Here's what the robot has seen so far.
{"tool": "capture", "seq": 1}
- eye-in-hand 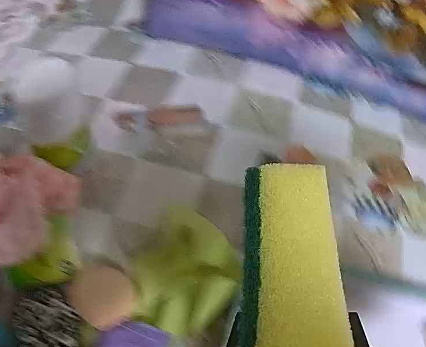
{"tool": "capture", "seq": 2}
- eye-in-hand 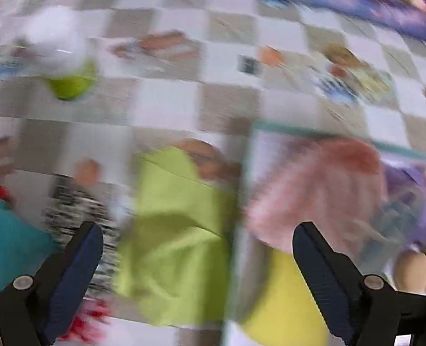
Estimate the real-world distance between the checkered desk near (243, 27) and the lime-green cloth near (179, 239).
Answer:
0.268 meters
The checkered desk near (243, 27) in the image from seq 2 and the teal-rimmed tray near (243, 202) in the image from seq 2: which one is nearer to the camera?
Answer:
The teal-rimmed tray
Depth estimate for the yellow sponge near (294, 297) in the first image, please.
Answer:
0.084 meters
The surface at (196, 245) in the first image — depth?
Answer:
0.275 meters
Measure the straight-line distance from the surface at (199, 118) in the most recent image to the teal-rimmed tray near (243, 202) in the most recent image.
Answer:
0.096 meters
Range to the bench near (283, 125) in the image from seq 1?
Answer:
0.363 meters
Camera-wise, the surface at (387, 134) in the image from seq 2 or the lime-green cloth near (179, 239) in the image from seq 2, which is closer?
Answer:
The lime-green cloth near (179, 239) in the image from seq 2
